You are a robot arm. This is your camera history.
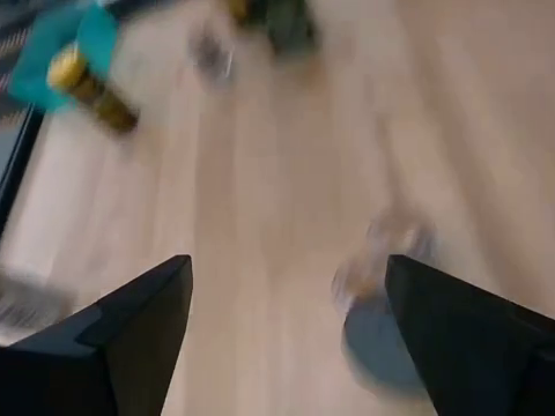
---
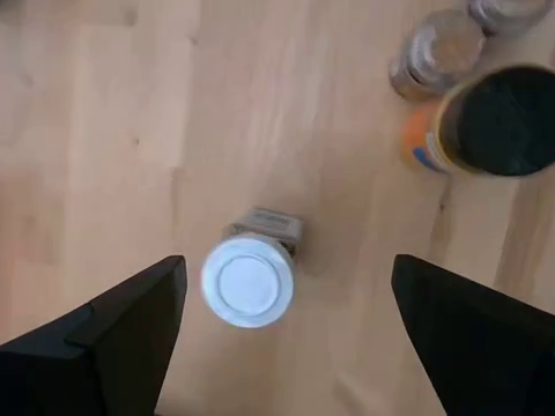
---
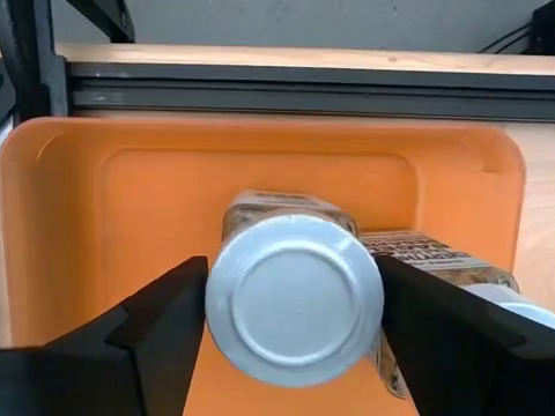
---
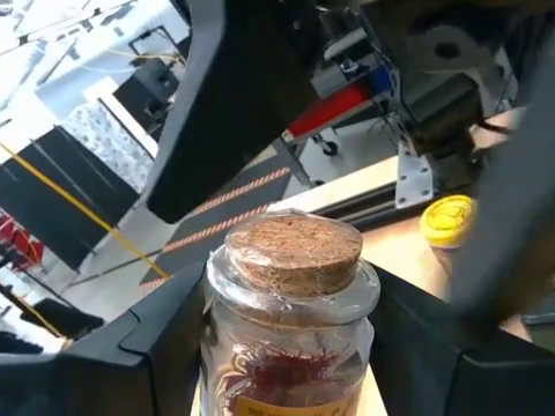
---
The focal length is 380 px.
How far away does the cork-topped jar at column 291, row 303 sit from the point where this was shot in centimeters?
6.8
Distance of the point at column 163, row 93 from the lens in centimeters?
400.7
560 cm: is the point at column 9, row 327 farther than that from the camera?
no
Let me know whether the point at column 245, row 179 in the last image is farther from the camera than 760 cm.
no
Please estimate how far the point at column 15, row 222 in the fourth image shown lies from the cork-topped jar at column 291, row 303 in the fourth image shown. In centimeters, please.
557.3
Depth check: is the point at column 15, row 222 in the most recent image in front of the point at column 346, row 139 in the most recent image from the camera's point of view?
no
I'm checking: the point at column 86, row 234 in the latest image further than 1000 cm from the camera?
no
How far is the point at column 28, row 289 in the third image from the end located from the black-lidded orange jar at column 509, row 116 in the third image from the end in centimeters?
35.6
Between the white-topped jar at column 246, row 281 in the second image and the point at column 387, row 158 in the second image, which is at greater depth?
point at column 387, row 158 in the second image
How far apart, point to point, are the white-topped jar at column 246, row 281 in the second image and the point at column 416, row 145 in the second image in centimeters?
12.3
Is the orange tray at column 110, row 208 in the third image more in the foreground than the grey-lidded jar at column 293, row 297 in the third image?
no
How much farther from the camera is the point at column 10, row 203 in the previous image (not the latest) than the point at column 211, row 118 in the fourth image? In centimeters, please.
3.3
